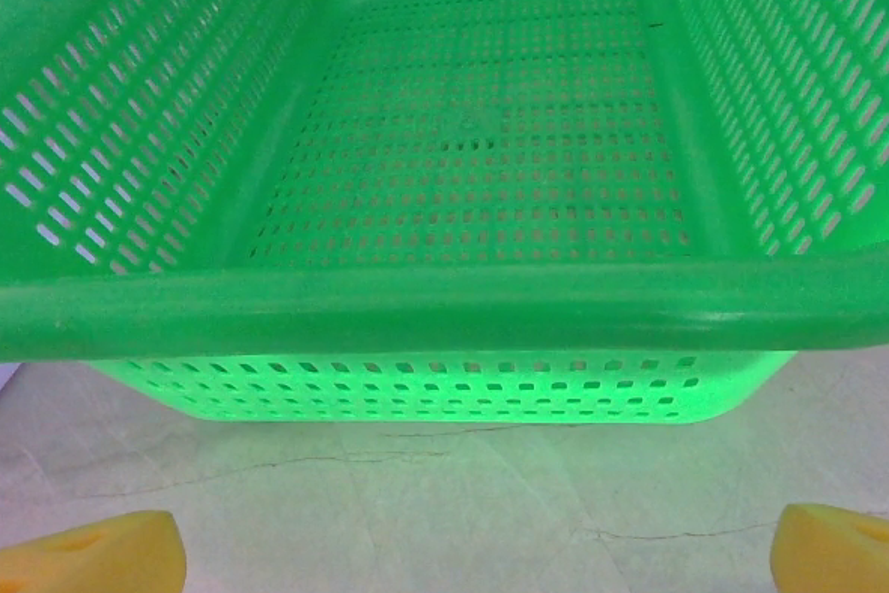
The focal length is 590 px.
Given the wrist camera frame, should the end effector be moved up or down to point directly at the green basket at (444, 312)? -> up
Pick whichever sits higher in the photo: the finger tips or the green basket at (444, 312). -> the green basket at (444, 312)
